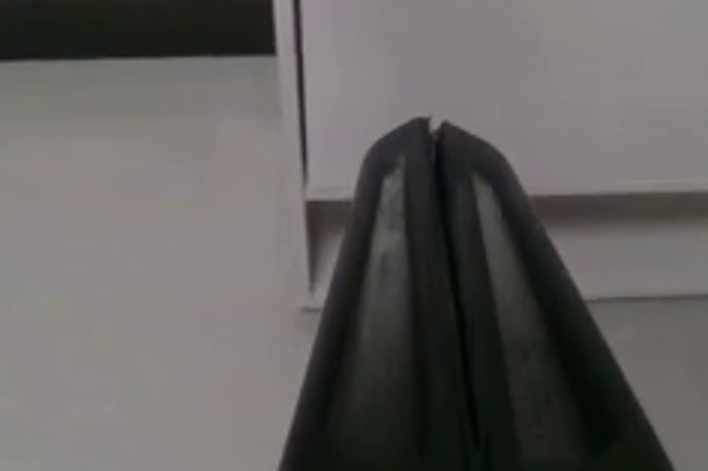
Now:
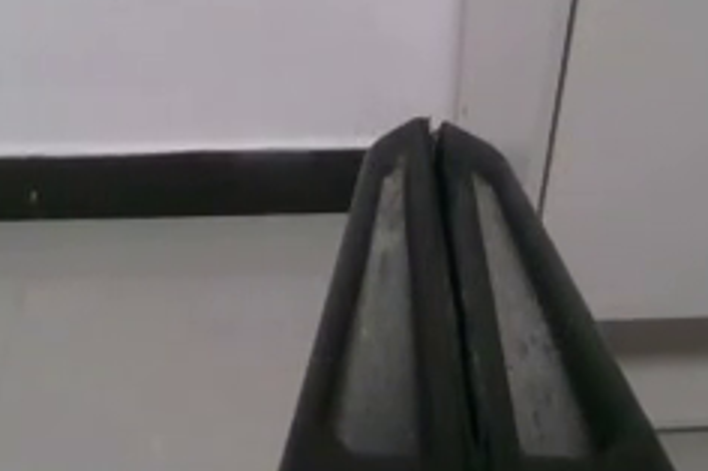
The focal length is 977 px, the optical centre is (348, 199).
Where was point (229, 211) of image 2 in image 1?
[47, 56]
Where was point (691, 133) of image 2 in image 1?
out of view
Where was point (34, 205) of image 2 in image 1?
out of view
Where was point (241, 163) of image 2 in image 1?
[50, 5]
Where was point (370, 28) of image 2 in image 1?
out of view
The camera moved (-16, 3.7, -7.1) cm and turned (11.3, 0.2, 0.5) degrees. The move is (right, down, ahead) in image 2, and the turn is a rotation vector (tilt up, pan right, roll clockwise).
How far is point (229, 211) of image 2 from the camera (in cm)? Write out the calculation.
Match in image 1: (47, 56)
Lens distortion: small
With the camera's turn undone = (47, 56) rotated by (-11.3, -0.2, -0.5) degrees = (46, 252)
Disparity in x = 46 - 229 = -183 px
Pixels from centre = 46 - 348 = -302 px
Depth = (focal length * move right - pixels from centre * move ahead) / disparity = (977 * (-16) - (-302) * (-7.1)) / (-183) = (-15632 - 2144.2) / (-183) = -17776.2 / (-183) = 97.1 cm
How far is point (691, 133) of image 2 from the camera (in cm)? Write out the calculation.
Match in image 1: out of view, so can't triangulate
Depth ~ 60.2 cm
